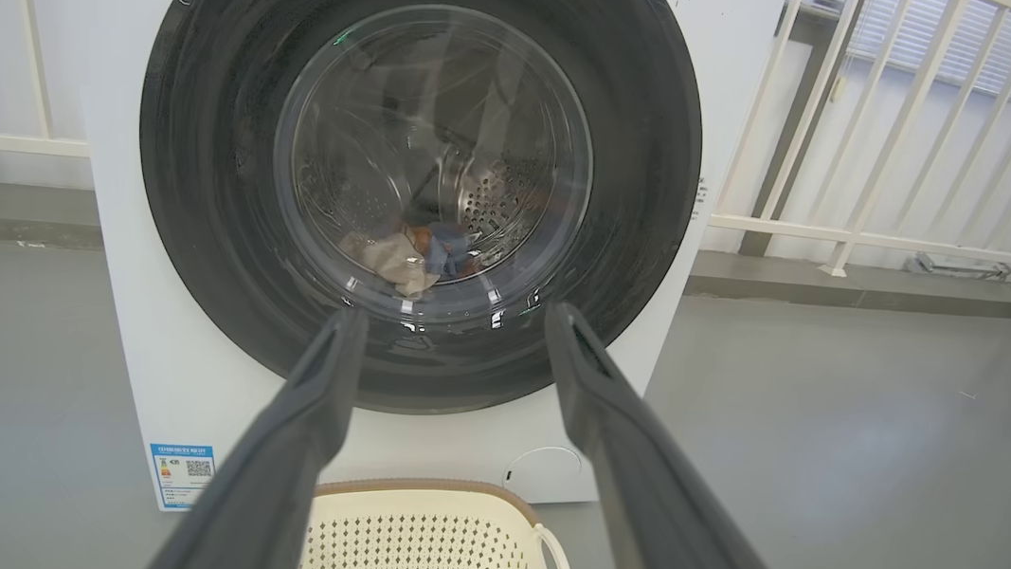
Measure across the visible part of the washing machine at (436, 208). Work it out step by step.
True span: about 55.8 cm
Opposite edges: (99, 208), (711, 208)
Span in the image = 711 - 99 = 612 px
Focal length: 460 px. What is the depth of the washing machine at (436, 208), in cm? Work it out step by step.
Depth = focal length * true span / span in the image = 460 * 55.8 / 612 = 41.9 cm
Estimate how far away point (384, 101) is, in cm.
41.5
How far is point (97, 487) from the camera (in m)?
0.539
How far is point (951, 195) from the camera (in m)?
1.208
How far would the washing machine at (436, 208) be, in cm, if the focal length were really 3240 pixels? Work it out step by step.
Depth = focal length * true span / span in the image = 3240 * 55.8 / 612 = 295.4 cm
